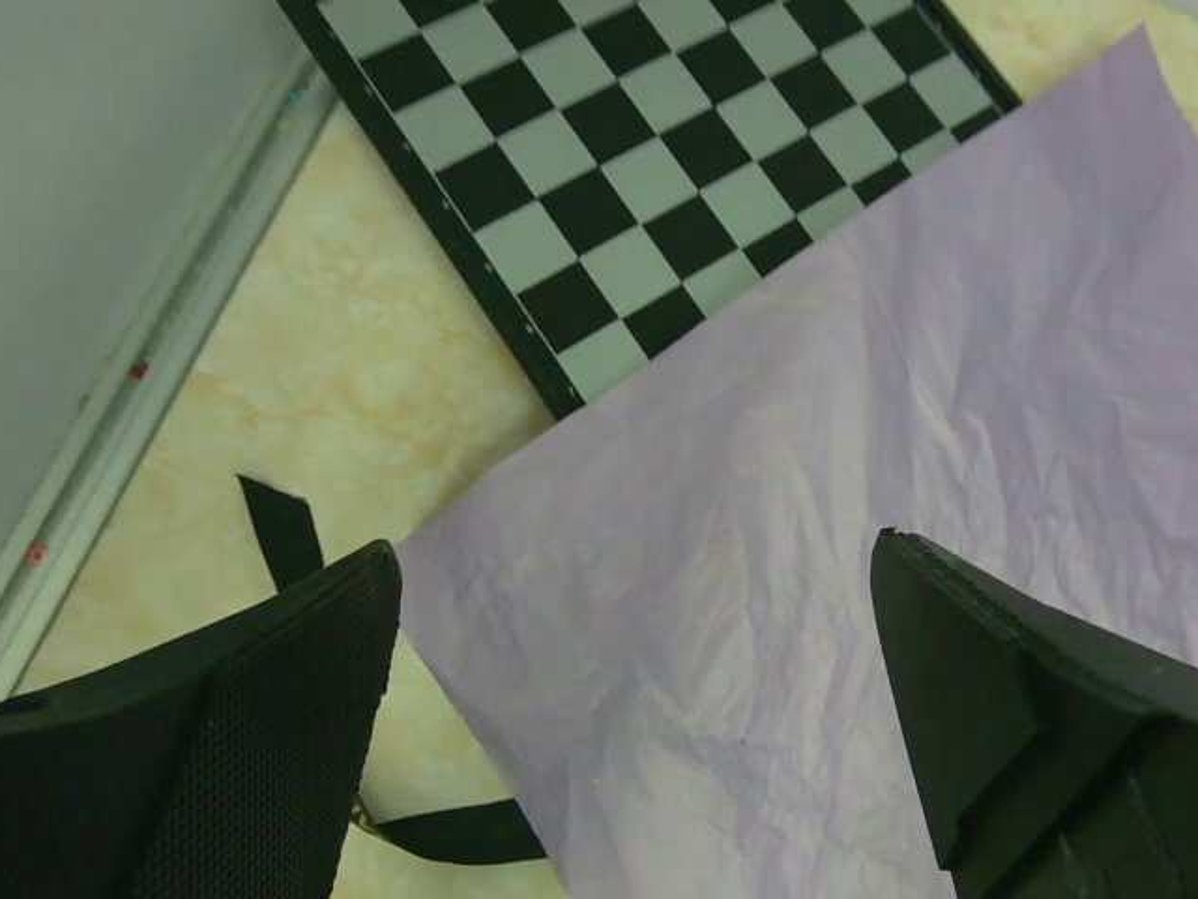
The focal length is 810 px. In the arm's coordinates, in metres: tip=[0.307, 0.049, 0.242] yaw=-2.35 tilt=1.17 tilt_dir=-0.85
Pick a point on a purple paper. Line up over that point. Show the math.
Purple paper: at (1049, 375)
Spot straight below the gripper: (570, 634)
Gap right in the image ≈ 0.243 m
Gap up in the image ≈ 0.133 m
Image right, in the arm's axes = (cos(yaw), sin(yaw)) = (cos(-2.35), sin(-2.35)) = (-0.703, -0.711)
Image up, in the arm's axes = (-sin(yaw), cos(yaw)) = (0.711, -0.703)
Move = gap right * image right + gap up * image up = 0.243 * (-0.703, -0.711) + 0.133 * (0.711, -0.703) = (-0.076, -0.266) m
New position = tip + move = (0.307, 0.049) + (-0.076, -0.266) = (0.231, -0.217) m
Length of the move = sqrt((-0.076)^2 + (-0.266)^2) = 0.277 m
Already lined up (within 0.02 m)? 0.277 >= 0.02, so no
